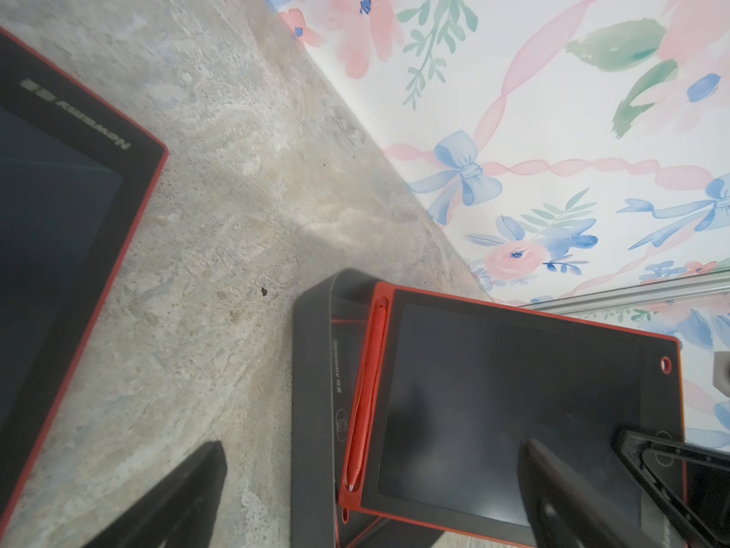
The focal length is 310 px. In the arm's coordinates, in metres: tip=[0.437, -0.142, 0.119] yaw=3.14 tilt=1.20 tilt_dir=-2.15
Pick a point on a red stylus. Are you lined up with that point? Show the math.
Red stylus: at (368, 394)
Spot straight below the gripper: (200, 445)
Gap right in the image ~ 0.088 m
Gap up in the image ~ 0.026 m
Image right, in the arm's axes = (cos(yaw), sin(yaw)) = (cos(3.14), sin(3.14)) = (-1.000, 0.002)
Image up, in the arm's axes = (-sin(yaw), cos(yaw)) = (-0.002, -1.000)
Move = gap right * image right + gap up * image up = 0.088 * (-1.000, 0.002) + 0.026 * (-0.002, -1.000) = (-0.088, -0.026) m
Target = tip + move = (0.437, -0.142) + (-0.088, -0.026) = (0.349, -0.168) m
Length of the move = sqrt((-0.088)**2 + (-0.026)**2) = 0.092 m
Lined up (within 0.02 m)? 0.092 >= 0.02, so no
